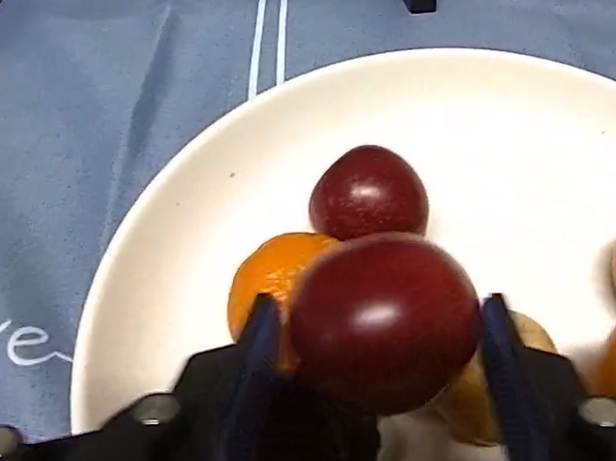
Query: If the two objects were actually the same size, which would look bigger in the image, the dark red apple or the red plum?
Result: The dark red apple
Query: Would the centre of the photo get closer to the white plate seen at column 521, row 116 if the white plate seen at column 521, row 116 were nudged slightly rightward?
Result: No
